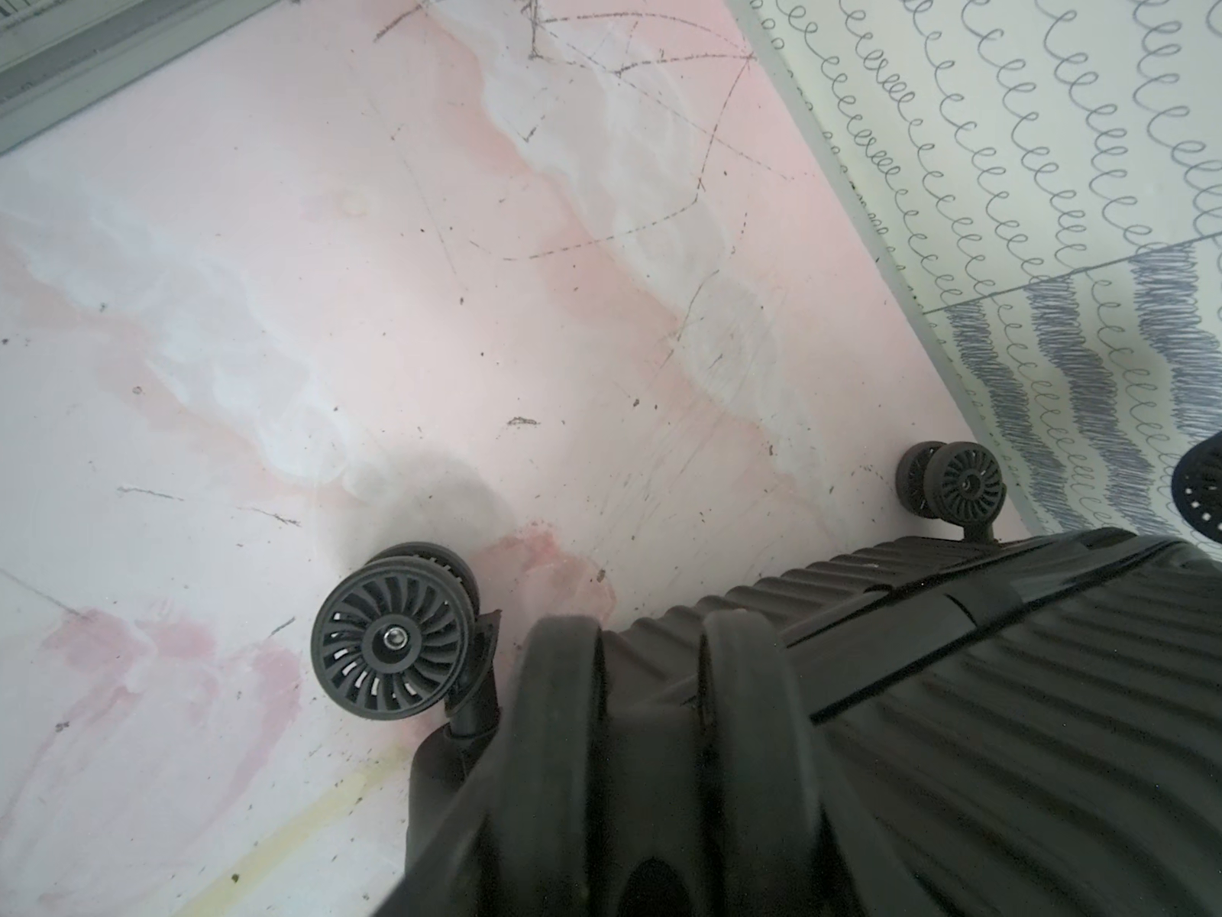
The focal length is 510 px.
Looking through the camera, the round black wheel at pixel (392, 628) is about 17.4 cm away.
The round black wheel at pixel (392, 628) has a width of 4.9 cm.
